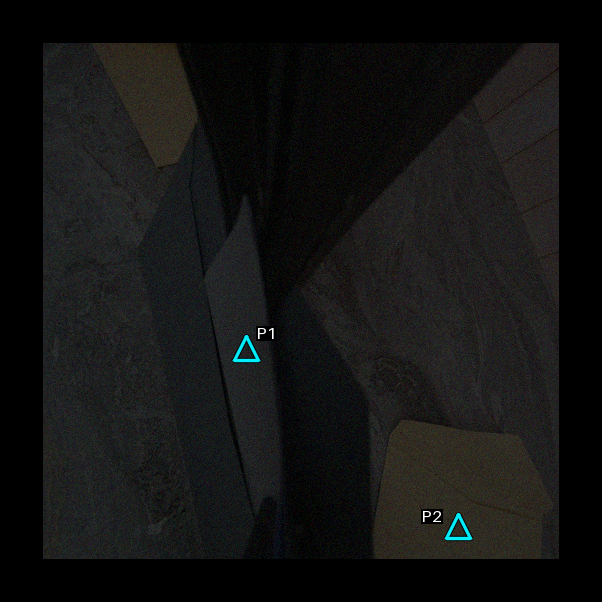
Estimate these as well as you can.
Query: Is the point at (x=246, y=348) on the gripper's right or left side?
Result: left
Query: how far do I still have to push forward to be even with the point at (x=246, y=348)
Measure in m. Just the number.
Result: 0.020
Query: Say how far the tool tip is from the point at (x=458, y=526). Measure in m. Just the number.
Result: 0.286
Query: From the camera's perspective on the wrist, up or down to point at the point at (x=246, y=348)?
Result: up
